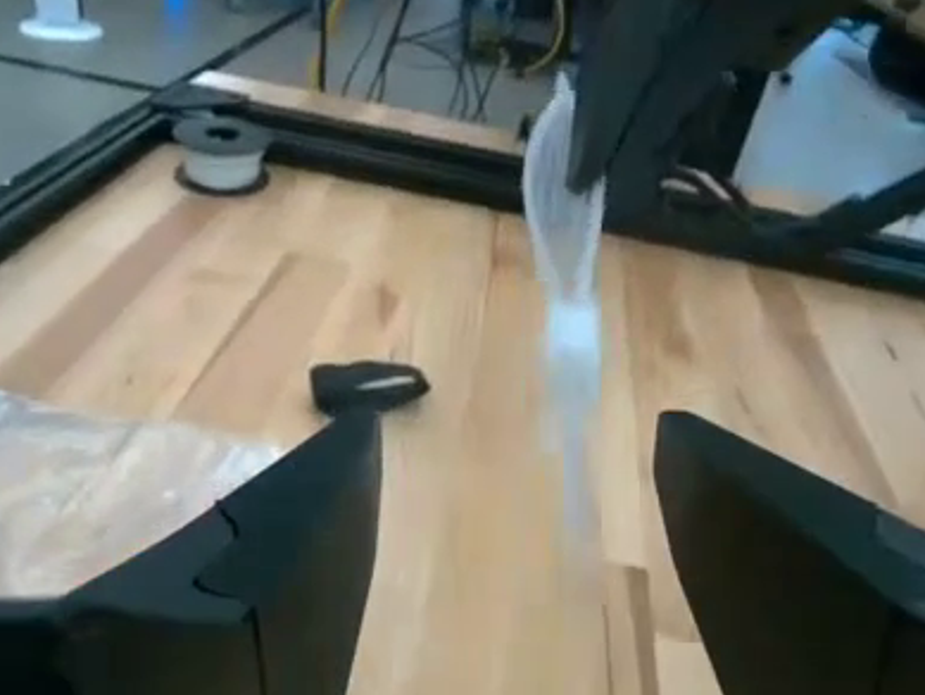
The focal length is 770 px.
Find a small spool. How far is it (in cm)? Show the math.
Pixel: (224, 143)
Opposite edges: (186, 154), (262, 154)
Size in the image = 262 − 186 = 76 px
Physical size ≈ 5.2 cm
Distance = focal length × physical size / size in the image = 770 × 5.2 / 76 = 52.7 cm
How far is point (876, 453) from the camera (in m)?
0.417
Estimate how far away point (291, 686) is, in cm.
6.7
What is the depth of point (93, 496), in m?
0.303
